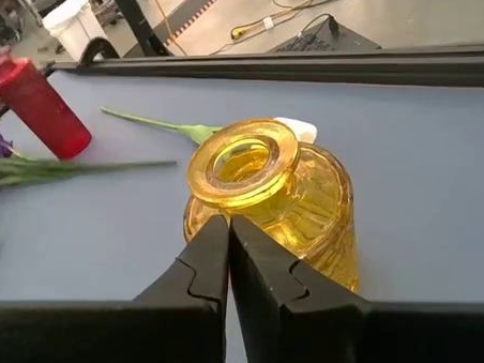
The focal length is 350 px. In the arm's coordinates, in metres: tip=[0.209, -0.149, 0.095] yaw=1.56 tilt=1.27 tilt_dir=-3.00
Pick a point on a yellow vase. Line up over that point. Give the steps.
Yellow vase: pixel (267, 177)
Spot straight below the gripper: (306, 350)
Error right in the image ≈ 0.015 m, ignoring height (the point only appears left of the landing spot because of the viewpoint)
Error up in the image ≈ 0.020 m
Image right, in the arm's axes = (cos(yaw), sin(yaw)) = (cos(1.56), sin(1.56)) = (0.011, 1.000)
Image up, in the arm's axes = (-sin(yaw), cos(yaw)) = (-1.000, 0.011)
Move = error right · image right + error up · image up = 0.015 · (0.011, 1.000) + 0.020 · (-1.000, 0.011) = (-0.020, 0.015) m
Target = tip + move = (0.209, -0.149) + (-0.020, 0.015) = (0.189, -0.134) m
Distance to move = √((-0.020)² + 0.015²) = 0.025 m
Lined up already (within 0.02 m)? 0.025 ≥ 0.02, so no
